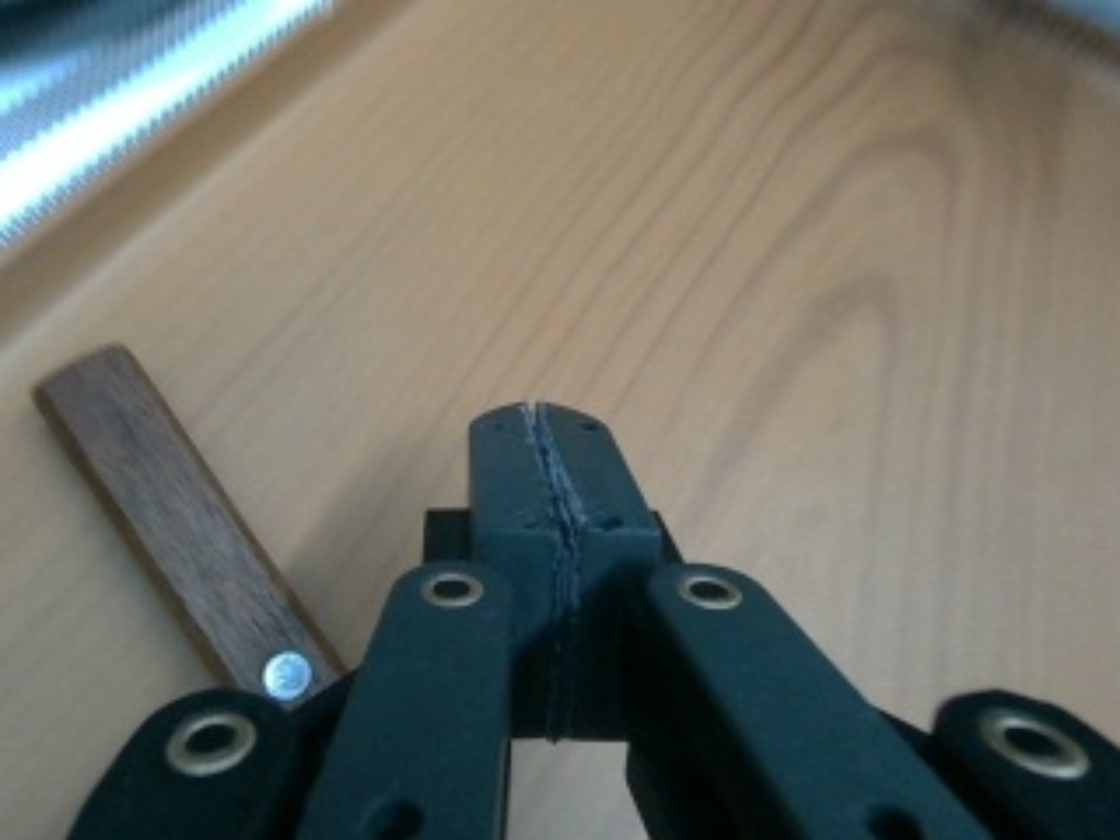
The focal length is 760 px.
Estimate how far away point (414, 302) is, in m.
0.151
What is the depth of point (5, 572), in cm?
11.0
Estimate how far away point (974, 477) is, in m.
0.157
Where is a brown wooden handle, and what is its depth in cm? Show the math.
Location: (169, 505)
Opposite edges: (141, 562), (228, 504)
Size in pixels = √((228 − 141)² + (562 − 504)²) = 105 px
Physical size ≈ 1.5 cm
Depth = focal length × physical size ÷ size in pixels = 760 × 1.5 ÷ 105 = 10.9 cm
